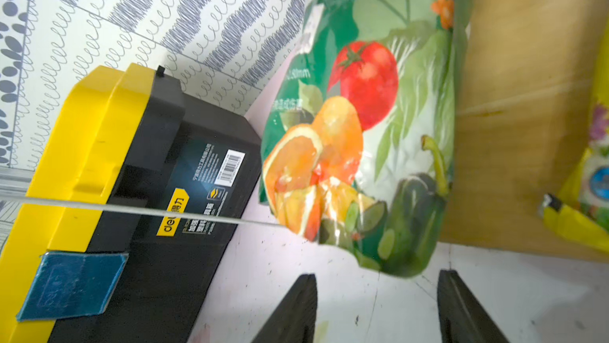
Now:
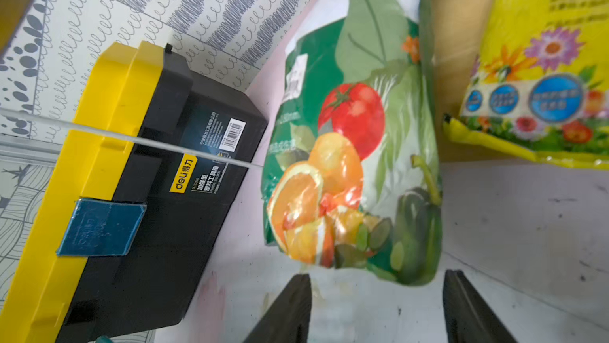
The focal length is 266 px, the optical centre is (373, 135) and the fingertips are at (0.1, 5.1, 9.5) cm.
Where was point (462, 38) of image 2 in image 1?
[522, 77]
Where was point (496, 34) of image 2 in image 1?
out of view
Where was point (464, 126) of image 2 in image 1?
[593, 223]
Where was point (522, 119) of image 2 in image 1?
out of view
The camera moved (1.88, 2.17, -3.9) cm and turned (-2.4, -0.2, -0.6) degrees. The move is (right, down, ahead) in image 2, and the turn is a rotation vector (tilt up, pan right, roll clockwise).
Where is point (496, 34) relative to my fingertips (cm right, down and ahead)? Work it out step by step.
In image 1: out of view, so can't triangulate
Depth ≈ 10.3 cm
Right of the camera ≈ 4.8 cm
Down from the camera ≈ -3.6 cm
Offset = (right, down, depth) − fingertips = (4.8, -3.6, 10.3) − (0.1, 5.1, 9.5) = (4.7, -8.7, 0.8) cm
Would the fingertips close on that exact spot? no
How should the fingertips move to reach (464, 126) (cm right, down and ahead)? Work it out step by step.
In image 1: (593, 223)
Lens distortion: small
Without the rotation = (593, 223) rotated by (2.4, 0.2, 0.6) degrees = (591, 213)
Disparity in x = 591 − 464 = 127 px
Pixels from centre = 591 − 373 = 218 px
Depth = (focal length × move right − pixels from centre × move ahead) / disparity = (266 × 1.88 − 218 × (-3.9)) / 127 = (500.08 − (-850.2)) / 127 = 1350.28 / 127 = 10.6 cm
Right of the camera = (x − centre x) × depth / focal length = (464 − 373) × 10.6 / 266 = 3.6 cm
Down from the camera = (y − centre y) × depth / focal length = (126 − 135) × 10.6 / 266 = -0.4 cm
Offset = (right, down, depth) − fingertips = (3.6, -0.4, 10.6) − (0.1, 5.1, 9.5) = (3.5, -5.5, 1.1) cm
Would the fingertips close on that exact spot? no
